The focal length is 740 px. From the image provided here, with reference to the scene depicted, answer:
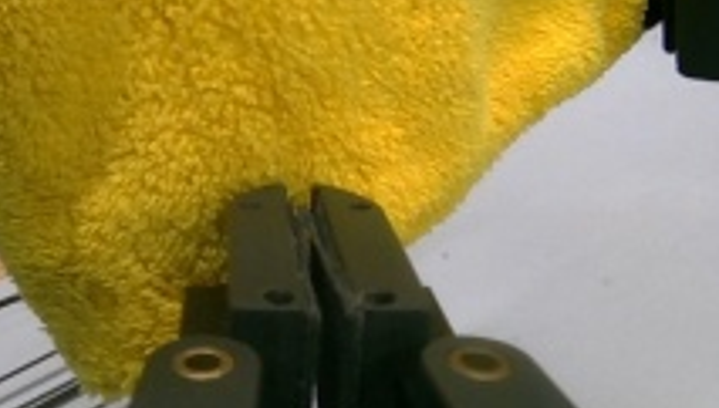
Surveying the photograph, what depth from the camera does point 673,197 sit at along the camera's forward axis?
0.495 metres

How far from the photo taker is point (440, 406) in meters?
0.068

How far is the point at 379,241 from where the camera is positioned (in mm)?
95

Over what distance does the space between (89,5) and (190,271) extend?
0.041 m

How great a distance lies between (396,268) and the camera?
0.089 metres

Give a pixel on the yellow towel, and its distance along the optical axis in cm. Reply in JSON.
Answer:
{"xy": [234, 18], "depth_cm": 11.0}

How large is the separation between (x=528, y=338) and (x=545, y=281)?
0.147ft

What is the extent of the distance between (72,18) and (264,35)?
0.098 ft

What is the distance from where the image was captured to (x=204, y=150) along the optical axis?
9.7 cm

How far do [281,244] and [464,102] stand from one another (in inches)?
2.36

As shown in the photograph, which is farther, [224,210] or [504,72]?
[504,72]

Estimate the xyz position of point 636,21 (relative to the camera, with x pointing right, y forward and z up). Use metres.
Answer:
(0.058, 0.171, 0.039)

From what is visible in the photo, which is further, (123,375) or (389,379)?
(123,375)

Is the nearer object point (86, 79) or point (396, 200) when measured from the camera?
point (86, 79)

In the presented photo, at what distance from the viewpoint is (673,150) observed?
1.767 feet

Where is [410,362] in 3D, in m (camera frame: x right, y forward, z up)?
(0.005, 0.081, -0.017)

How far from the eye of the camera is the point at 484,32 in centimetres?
14.1

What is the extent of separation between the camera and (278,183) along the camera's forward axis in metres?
0.110
